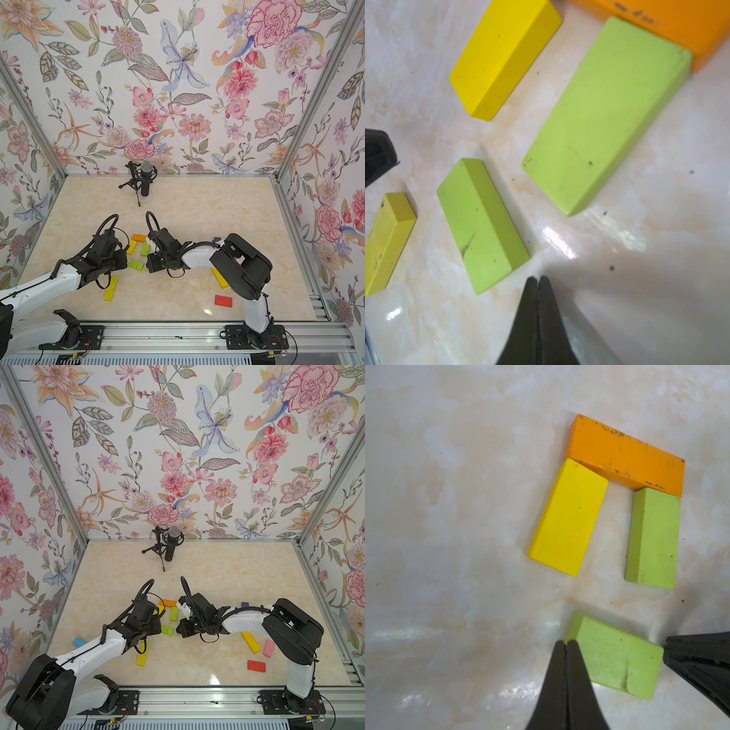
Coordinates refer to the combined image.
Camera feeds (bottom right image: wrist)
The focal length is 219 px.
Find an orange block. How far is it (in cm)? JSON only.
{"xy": [626, 454], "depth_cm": 14.4}
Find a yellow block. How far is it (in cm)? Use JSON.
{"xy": [569, 519], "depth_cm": 12.6}
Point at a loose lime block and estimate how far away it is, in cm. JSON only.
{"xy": [616, 657], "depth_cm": 12.7}
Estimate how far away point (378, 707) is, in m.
0.104
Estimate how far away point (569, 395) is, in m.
0.151
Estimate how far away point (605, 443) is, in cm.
14.0
